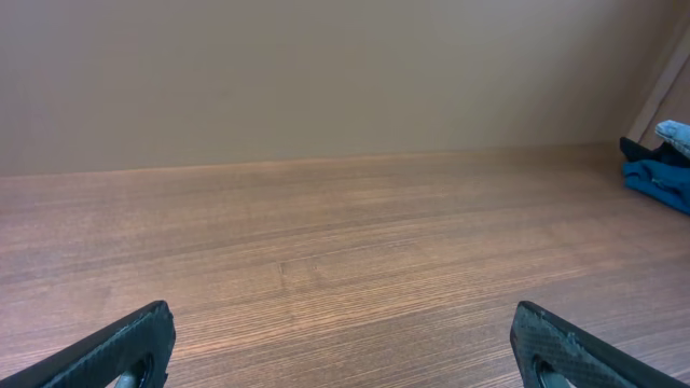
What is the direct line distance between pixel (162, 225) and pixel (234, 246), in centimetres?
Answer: Best guess: 10.1 centimetres.
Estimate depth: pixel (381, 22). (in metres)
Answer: Approximately 0.561 metres.
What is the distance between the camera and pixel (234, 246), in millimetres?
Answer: It's roughly 401 millimetres from the lens.
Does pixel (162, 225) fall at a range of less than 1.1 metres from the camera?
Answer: Yes.
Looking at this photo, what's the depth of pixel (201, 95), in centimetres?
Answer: It's roughly 52.8 centimetres from the lens.
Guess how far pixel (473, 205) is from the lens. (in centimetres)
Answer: Somewhere near 53.5 centimetres.
